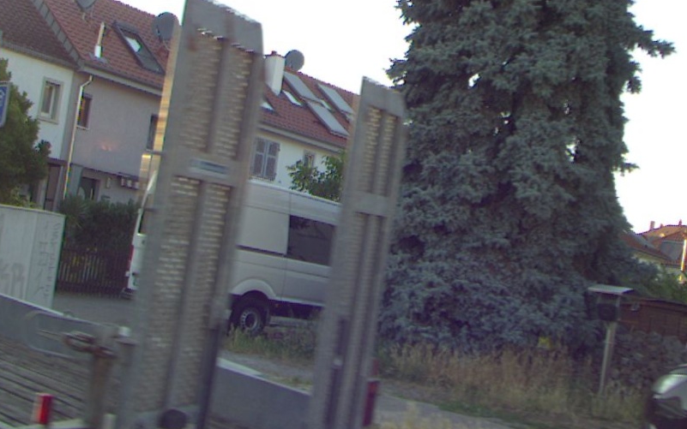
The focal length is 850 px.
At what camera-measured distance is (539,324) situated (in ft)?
33.4

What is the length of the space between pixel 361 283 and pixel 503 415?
520 centimetres

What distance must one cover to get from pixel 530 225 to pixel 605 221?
113 cm

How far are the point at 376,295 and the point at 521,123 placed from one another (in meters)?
7.36

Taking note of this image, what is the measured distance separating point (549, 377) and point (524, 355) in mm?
375

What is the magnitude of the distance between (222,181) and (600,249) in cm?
944

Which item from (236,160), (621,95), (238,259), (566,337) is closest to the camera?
(238,259)

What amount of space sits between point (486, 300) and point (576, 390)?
1.53 metres

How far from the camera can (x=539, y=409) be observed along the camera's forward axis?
352 inches

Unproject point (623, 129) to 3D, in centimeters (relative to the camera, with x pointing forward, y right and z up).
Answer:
(1237, 403, 117)

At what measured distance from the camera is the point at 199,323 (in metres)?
2.93

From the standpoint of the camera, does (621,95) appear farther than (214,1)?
Yes

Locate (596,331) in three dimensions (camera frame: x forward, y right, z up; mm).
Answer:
(11164, 3327, -1488)

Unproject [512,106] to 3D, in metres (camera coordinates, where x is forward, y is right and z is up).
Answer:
(11.43, 2.26, 1.39)

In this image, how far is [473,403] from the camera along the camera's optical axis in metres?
9.21

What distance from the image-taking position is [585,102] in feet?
37.2

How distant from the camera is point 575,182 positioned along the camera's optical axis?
1117 cm

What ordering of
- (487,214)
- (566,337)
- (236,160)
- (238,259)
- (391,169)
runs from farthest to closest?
(487,214) → (566,337) → (391,169) → (236,160) → (238,259)

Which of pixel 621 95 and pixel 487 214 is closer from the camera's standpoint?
pixel 487 214

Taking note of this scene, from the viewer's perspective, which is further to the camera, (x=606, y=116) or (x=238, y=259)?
(x=606, y=116)

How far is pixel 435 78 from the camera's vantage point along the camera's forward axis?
1245cm

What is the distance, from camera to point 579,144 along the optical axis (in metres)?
11.3

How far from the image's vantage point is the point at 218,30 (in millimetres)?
2775
